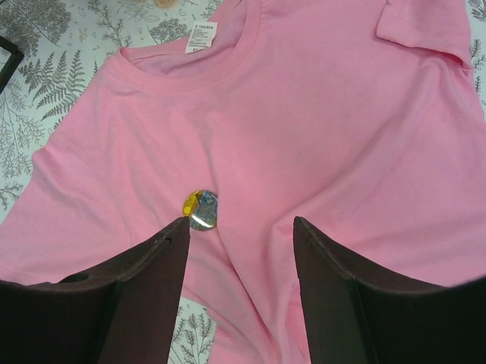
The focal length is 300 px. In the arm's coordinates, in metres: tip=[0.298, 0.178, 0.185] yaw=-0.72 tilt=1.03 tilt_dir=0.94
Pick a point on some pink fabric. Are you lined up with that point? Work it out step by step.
Pink fabric: pixel (331, 113)
Going straight down, the gripper lands at: (264, 227)
Error right in the picture ≈ 0.071 m
Error up in the picture ≈ 0.121 m
Picture right, in the arm's axes = (cos(yaw), sin(yaw)) = (cos(-0.72), sin(-0.72)) = (0.752, -0.659)
Picture up, in the arm's axes = (-sin(yaw), cos(yaw)) = (0.659, 0.752)
Move = error right × picture right + error up × picture up = 0.071 × (0.752, -0.659) + 0.121 × (0.659, 0.752) = (0.133, 0.044) m
Goal = tip + move = (0.298, 0.178) + (0.133, 0.044) = (0.431, 0.222) m
Distance to move = √(0.133² + 0.044²) = 0.140 m
Lined up (within 0.02 m)? 0.140 ≥ 0.02, so no
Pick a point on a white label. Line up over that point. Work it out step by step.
White label: pixel (203, 33)
Going straight down, the gripper lands at: (264, 227)
Error right in the picture ≈ -0.070 m
Error up in the picture ≈ 0.224 m
Picture right, in the arm's axes = (cos(yaw), sin(yaw)) = (cos(-0.72), sin(-0.72)) = (0.752, -0.659)
Picture up, in the arm's axes = (-sin(yaw), cos(yaw)) = (0.659, 0.752)
Move = error right × picture right + error up × picture up = -0.070 × (0.752, -0.659) + 0.224 × (0.659, 0.752) = (0.095, 0.215) m
Goal = tip + move = (0.298, 0.178) + (0.095, 0.215) = (0.393, 0.393) m
Distance to move = √(0.095² + 0.215²) = 0.235 m
Lined up already (within 0.02 m)? 0.235 ≥ 0.02, so no
